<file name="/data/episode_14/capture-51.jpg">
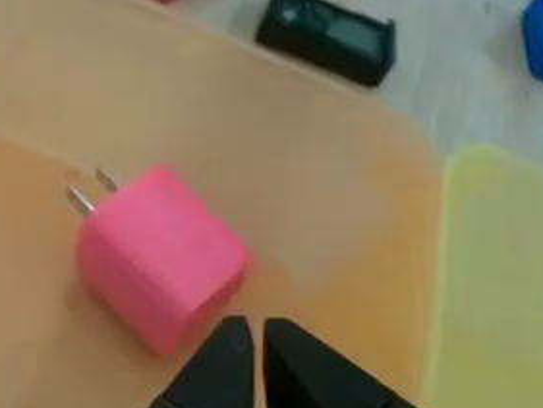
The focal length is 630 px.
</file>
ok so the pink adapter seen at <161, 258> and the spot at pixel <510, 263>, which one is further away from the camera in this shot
the spot at pixel <510, 263>
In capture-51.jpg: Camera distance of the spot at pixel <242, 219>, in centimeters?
22.1 centimeters
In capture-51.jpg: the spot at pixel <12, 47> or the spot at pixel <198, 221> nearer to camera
the spot at pixel <198, 221>
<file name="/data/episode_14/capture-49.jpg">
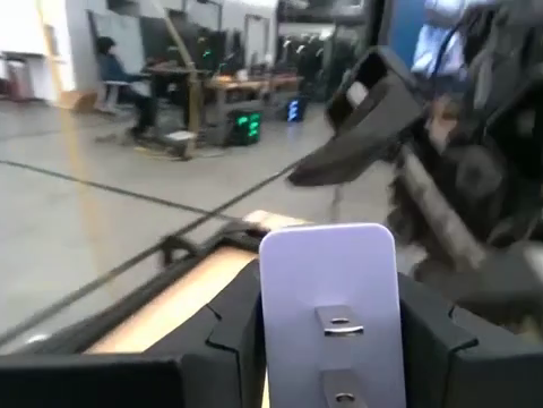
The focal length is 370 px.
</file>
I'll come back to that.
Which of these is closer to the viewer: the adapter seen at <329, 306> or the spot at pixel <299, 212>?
the adapter seen at <329, 306>
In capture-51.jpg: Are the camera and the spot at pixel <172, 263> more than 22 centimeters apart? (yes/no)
no
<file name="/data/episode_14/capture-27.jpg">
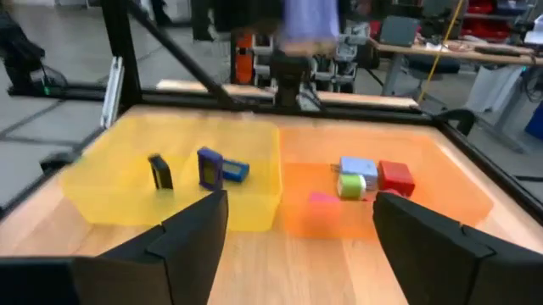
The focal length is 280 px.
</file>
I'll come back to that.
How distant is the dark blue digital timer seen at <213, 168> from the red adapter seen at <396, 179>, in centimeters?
27.1 centimeters
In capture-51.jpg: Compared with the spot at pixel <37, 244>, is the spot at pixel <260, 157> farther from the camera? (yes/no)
yes
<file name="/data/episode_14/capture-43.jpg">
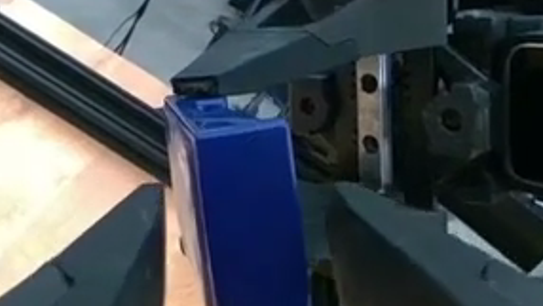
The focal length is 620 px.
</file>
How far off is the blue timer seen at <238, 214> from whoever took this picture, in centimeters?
9.9 centimeters
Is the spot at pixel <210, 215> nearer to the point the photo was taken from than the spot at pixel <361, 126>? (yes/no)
yes
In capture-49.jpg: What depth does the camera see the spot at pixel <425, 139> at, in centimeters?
19.6 centimeters
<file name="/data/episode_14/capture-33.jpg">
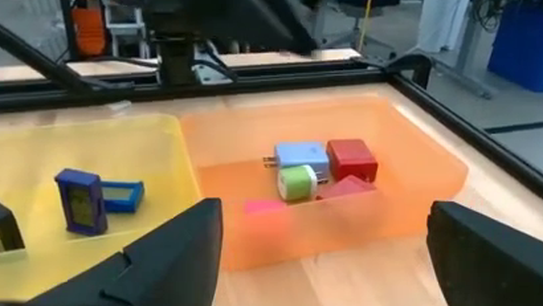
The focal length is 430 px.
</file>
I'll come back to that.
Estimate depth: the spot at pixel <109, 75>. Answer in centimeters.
68.5 centimeters
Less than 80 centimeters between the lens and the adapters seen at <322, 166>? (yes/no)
yes
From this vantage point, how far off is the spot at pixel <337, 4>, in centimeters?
294.0 centimeters
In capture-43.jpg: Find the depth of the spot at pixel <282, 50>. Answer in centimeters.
15.0 centimeters
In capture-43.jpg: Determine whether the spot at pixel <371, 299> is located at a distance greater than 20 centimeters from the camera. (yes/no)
no
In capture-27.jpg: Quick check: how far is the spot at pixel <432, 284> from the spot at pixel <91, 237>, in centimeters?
36.2 centimeters
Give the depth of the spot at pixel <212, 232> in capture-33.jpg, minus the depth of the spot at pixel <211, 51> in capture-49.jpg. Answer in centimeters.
-452.1 centimeters
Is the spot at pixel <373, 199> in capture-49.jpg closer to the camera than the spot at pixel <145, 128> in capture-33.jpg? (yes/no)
no
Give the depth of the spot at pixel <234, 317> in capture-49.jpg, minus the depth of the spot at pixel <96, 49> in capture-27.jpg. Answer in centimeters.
-341.6 centimeters
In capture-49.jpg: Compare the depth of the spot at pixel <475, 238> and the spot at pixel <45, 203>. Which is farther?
the spot at pixel <45, 203>
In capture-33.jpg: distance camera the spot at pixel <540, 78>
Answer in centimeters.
285.4 centimeters
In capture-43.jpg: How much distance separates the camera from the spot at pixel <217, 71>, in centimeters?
13.9 centimeters
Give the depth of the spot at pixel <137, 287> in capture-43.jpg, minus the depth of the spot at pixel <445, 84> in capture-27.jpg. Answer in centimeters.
-341.1 centimeters
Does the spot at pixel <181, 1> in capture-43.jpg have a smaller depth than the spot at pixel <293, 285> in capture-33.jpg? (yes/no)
no
